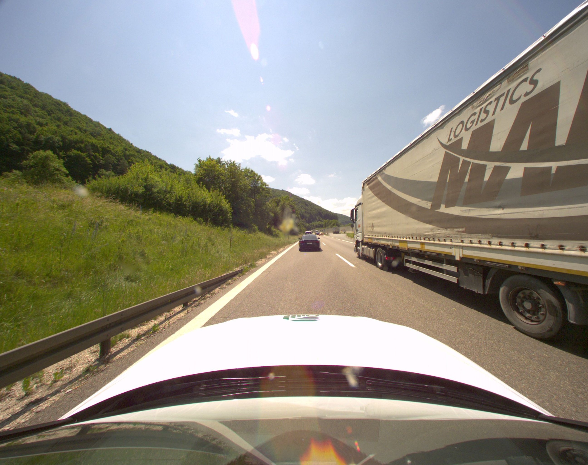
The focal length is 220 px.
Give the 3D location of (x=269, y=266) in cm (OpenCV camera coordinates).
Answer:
(-134, 165, 1035)

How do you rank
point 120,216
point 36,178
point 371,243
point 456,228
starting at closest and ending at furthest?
point 456,228 < point 371,243 < point 120,216 < point 36,178

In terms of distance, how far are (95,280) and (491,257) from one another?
9114 mm

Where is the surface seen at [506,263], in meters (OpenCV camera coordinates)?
(3.24, 0.50, 3.42)

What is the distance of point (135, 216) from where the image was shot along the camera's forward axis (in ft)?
41.0

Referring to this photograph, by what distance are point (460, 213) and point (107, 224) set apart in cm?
1257

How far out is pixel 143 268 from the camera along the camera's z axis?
25.5 feet

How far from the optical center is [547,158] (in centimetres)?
281

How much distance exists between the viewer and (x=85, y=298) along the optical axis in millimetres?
5196

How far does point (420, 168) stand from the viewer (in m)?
5.76

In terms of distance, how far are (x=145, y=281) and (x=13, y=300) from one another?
229cm

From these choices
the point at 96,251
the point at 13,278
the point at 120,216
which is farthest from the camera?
the point at 120,216

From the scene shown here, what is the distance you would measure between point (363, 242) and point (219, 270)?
24.0 ft

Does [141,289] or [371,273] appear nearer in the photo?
[141,289]

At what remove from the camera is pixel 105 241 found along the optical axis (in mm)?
8297

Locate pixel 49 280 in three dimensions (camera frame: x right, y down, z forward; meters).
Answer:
(-6.13, 1.19, 5.43)

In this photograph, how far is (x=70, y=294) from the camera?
5079mm

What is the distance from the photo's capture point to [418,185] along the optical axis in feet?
19.3

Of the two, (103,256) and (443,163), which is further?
(103,256)

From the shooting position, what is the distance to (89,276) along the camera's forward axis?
618 centimetres

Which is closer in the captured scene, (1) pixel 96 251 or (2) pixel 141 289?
(2) pixel 141 289

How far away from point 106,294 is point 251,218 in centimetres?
3382

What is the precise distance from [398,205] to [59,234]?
11006 mm
